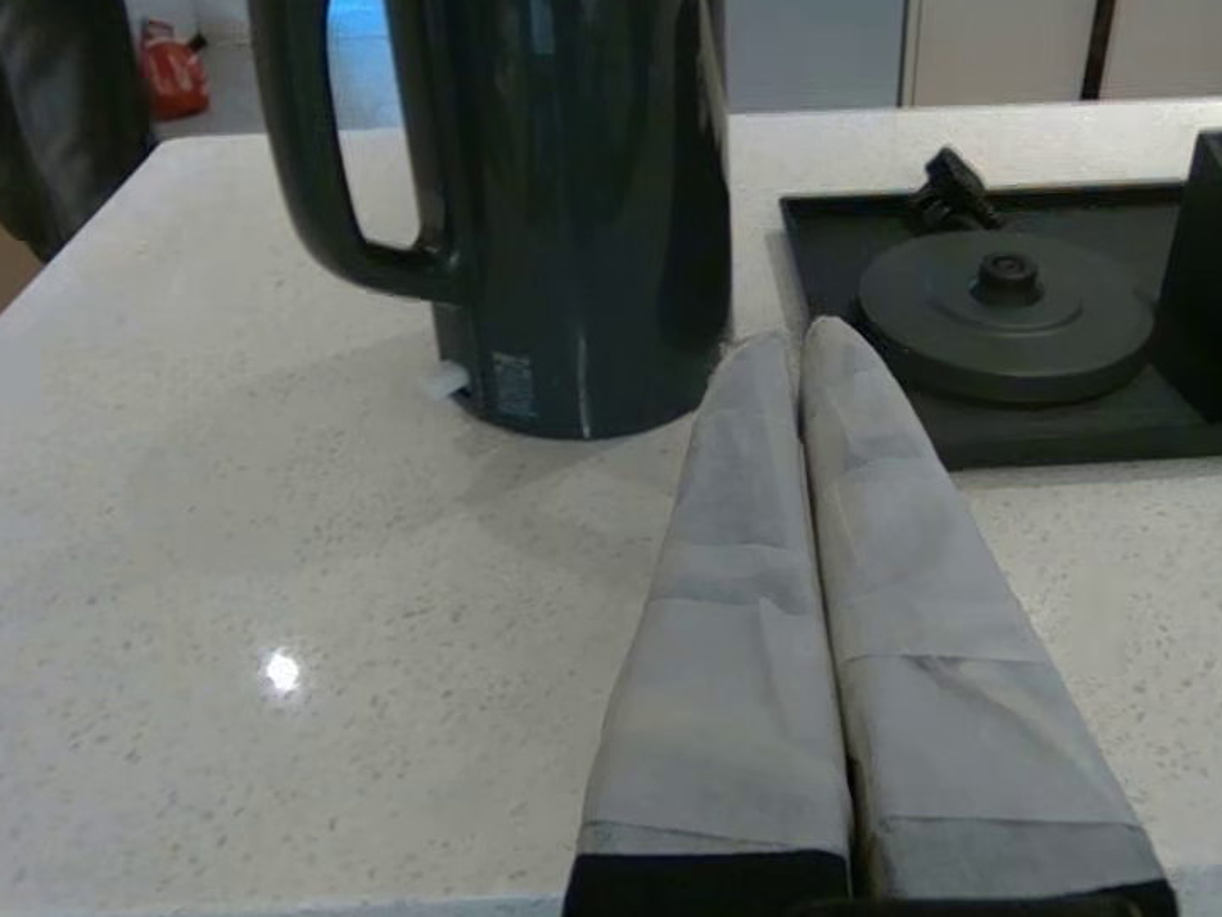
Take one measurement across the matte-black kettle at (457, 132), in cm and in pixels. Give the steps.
Actual size ≈ 17.1 cm
Edges: (270, 137), (724, 125)
Apparent size = √((724 - 270)² + (137 - 125)²) = 454 px
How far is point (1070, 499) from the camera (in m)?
0.44
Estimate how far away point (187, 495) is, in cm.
45.7
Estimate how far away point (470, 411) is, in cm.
49.7
